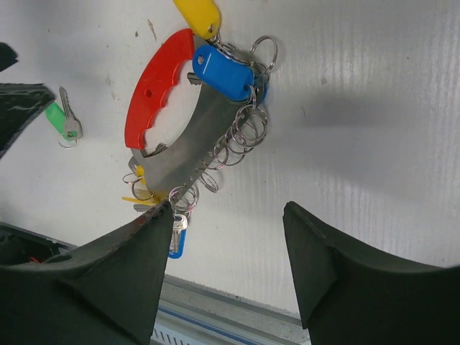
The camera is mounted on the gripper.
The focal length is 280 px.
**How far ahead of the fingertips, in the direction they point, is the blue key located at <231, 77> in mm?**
77 millimetres

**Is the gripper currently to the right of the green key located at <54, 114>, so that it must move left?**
Yep

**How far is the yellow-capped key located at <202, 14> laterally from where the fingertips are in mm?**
Left: 18 millimetres

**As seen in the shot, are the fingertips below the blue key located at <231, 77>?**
Yep

